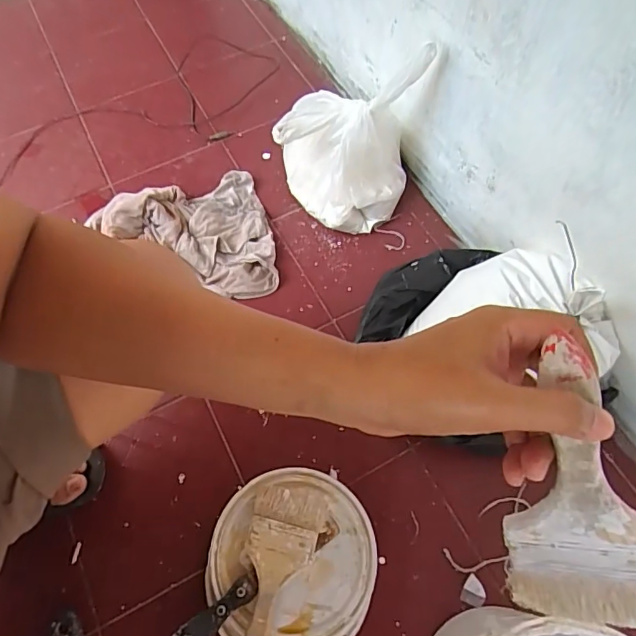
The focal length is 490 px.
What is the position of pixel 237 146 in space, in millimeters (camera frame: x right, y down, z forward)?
(-143, -307, 877)

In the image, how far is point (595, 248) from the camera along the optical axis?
1.755 ft

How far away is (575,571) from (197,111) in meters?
0.89

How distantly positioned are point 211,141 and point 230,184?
0.438ft

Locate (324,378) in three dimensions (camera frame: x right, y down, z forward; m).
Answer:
(0.004, 0.033, 0.263)

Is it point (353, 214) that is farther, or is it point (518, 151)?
point (353, 214)

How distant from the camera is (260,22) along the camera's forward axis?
1.08 m

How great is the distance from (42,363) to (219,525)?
13.48 inches

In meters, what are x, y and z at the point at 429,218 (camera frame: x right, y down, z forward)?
(0.177, -0.157, 0.776)

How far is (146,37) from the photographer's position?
1.05 meters

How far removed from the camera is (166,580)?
0.55 m

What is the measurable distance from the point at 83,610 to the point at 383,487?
0.36 metres

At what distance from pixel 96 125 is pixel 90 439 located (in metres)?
0.76

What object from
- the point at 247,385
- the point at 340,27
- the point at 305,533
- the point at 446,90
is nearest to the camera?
the point at 247,385

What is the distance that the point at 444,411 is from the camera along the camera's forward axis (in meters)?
0.24

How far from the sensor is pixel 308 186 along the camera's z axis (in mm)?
767

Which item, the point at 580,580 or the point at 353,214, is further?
the point at 353,214

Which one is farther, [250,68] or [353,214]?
[250,68]

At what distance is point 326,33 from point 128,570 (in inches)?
36.08

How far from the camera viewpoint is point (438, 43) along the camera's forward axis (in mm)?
612

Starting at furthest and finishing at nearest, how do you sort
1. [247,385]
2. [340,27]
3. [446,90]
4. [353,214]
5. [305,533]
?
[340,27]
[353,214]
[446,90]
[305,533]
[247,385]

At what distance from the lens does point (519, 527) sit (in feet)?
0.98

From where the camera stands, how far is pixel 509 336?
262 mm
